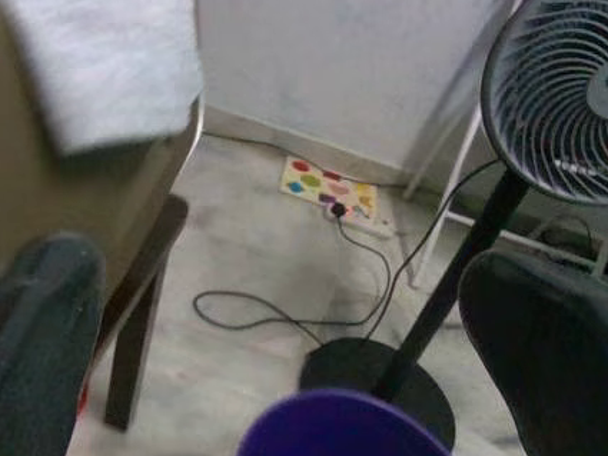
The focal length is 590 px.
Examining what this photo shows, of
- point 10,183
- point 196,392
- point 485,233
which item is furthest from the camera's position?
point 196,392

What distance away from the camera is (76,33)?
9.88 inches

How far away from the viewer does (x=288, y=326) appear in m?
1.198

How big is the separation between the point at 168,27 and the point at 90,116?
0.088 metres

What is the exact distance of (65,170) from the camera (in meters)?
0.270

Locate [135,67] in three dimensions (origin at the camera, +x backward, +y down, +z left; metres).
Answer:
(-0.279, -0.078, 0.083)

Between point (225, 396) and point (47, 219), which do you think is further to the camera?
point (225, 396)

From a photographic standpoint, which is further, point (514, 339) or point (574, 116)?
point (574, 116)

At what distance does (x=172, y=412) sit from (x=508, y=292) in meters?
0.946

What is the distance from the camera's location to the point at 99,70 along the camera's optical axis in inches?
10.11

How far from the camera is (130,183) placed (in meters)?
0.367

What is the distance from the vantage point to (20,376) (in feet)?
0.209

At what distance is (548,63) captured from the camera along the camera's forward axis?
65.3 cm

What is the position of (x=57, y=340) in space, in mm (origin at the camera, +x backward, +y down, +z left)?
(-75, 15, 33)

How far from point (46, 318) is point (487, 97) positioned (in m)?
0.677

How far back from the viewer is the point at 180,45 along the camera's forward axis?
0.322 m

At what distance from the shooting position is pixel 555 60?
2.133ft

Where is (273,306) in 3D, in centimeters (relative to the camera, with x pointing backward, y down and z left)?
(-122.8, 16.5, 6.5)

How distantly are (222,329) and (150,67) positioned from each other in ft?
2.925

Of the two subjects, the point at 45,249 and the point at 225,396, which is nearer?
the point at 45,249

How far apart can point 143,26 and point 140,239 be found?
19.0cm

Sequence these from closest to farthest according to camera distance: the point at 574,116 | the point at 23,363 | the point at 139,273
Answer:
the point at 23,363 → the point at 139,273 → the point at 574,116

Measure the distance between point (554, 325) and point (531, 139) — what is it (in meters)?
0.650
